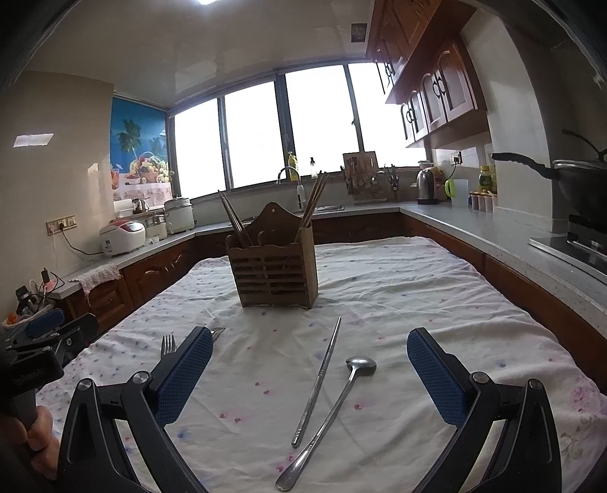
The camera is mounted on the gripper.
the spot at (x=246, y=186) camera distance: 2.066m.
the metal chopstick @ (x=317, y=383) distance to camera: 0.228m.
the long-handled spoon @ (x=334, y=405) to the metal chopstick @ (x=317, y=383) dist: 0.038m.
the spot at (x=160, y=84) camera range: 1.406m.
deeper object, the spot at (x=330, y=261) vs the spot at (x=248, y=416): The spot at (x=330, y=261).
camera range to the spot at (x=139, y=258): 1.042m.
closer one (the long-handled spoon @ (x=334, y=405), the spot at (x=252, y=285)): The long-handled spoon @ (x=334, y=405).
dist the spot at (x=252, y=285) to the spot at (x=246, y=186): 1.859m.
